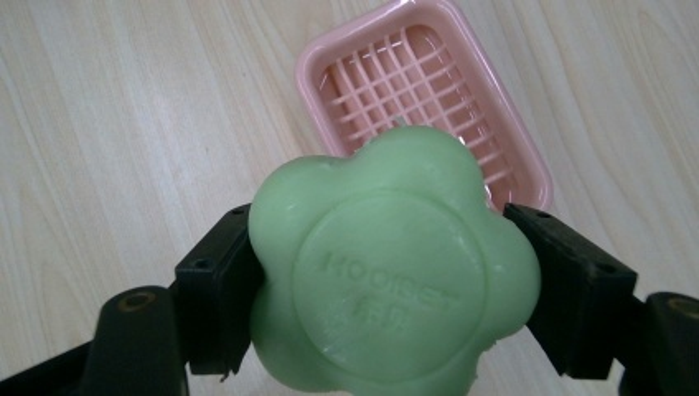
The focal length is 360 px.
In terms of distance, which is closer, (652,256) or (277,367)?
(277,367)

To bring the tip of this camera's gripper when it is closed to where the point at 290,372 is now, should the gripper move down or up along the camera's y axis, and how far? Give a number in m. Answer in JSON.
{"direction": "down", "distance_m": 0.028}

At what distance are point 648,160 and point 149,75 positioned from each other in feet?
0.898

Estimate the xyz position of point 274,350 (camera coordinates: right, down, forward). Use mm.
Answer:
(-15, 32, 75)

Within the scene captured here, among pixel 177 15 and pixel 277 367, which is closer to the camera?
pixel 277 367

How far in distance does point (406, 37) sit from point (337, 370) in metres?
0.167

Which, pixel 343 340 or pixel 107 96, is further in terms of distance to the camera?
pixel 107 96

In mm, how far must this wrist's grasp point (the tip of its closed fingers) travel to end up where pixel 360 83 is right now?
100

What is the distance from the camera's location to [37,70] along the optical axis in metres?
0.197

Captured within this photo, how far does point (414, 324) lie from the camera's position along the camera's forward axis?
6.7 centimetres

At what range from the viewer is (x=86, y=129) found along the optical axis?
0.195 m

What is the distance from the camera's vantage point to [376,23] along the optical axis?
0.532 ft

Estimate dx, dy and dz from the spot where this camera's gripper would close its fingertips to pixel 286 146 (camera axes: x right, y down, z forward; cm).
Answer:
(-4.2, -3.7, 8.0)

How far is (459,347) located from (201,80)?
0.188m

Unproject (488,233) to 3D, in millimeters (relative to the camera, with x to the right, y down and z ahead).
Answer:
(27, 7, 69)

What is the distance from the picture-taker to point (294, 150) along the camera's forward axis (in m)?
0.192

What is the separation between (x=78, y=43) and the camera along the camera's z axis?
197 mm

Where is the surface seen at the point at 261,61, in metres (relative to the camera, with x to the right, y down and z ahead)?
(-0.047, -0.075, 0.195)

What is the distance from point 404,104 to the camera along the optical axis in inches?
7.27

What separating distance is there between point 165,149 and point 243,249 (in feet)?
0.483

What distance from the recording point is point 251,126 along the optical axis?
193 millimetres

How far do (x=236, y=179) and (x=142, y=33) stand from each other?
0.321 feet

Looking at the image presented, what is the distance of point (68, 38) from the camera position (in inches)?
7.77

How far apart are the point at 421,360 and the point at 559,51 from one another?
19.4cm

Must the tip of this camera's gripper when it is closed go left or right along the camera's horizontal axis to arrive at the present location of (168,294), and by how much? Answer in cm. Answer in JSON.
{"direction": "left", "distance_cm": 4.2}
